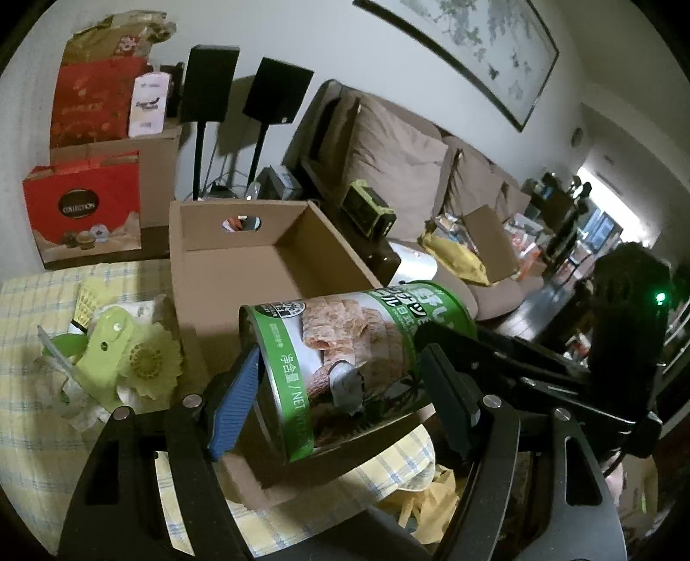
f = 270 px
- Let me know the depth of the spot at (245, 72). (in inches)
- Its depth is about 28.4in.
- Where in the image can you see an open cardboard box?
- (259, 276)
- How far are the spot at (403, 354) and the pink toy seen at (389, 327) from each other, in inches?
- This photo doesn't show any pink toy.
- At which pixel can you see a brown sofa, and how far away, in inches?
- (401, 173), 38.6in
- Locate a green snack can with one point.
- (345, 363)
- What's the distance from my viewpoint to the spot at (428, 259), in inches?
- Approximately 32.4in.
